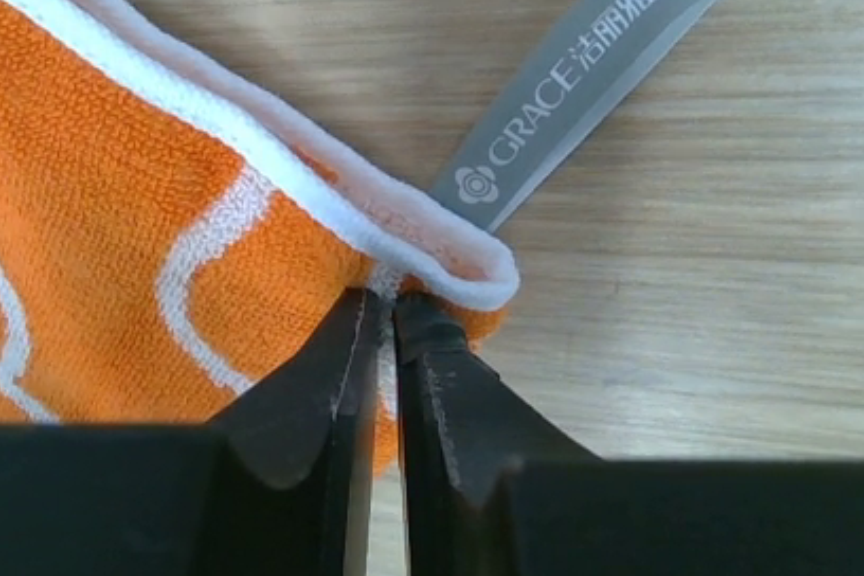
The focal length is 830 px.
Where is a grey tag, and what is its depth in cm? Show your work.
Location: (621, 28)
Edges: (540, 43), (611, 109)
Apparent span = √((611 - 540)² + (109 - 43)²) = 97 px
Real span ≈ 1.4 cm
Distance = focal length · real span / apparent span = 830 · 1.4 / 97 = 12.0 cm
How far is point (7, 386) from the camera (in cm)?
17.7
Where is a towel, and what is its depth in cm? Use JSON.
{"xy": [9, 208], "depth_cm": 15.0}
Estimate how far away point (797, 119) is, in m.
0.114
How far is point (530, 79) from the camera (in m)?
0.123
